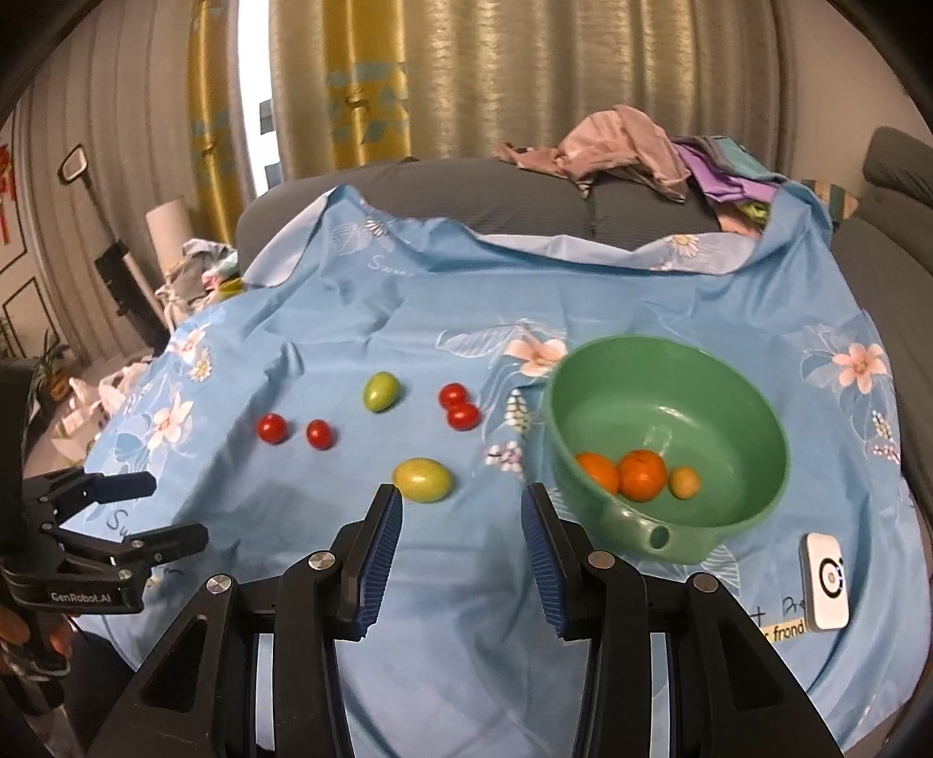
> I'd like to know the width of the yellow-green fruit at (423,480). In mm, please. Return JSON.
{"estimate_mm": 34}
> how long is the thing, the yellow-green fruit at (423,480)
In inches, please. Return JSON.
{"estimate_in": 1.9}
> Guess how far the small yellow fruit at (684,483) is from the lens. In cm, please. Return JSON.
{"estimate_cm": 25.2}
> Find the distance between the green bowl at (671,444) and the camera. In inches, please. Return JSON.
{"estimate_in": 11.7}
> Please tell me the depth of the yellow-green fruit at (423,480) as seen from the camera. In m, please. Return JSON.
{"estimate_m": 0.262}
